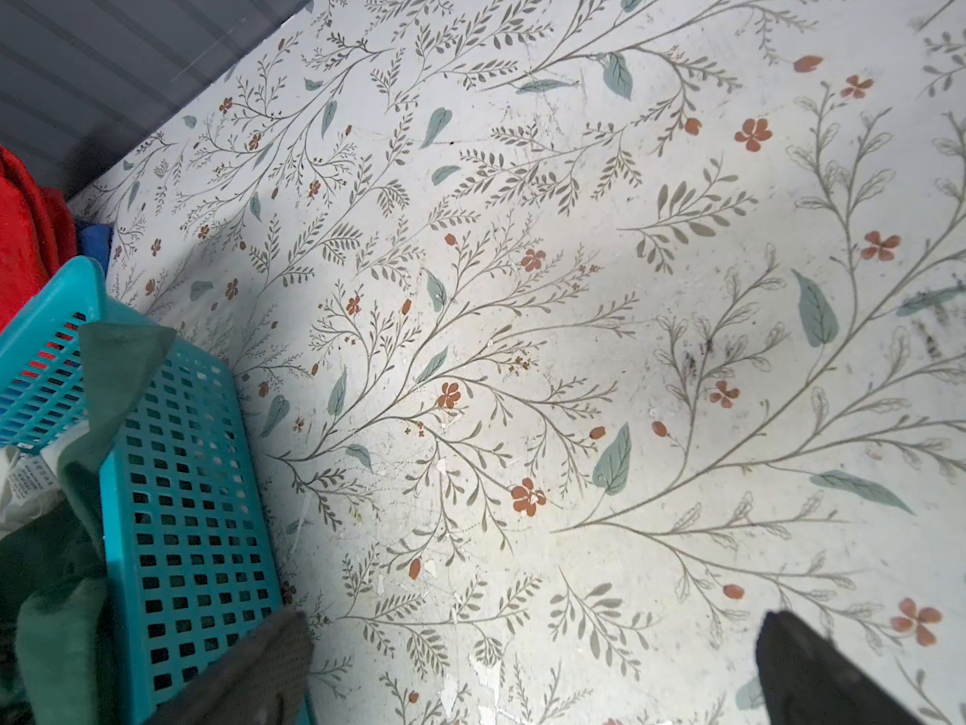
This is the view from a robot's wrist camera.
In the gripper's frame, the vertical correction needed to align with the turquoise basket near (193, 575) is 11.1 cm down.
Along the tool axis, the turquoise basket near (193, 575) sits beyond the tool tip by 11.2 cm.
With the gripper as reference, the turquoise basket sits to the left.
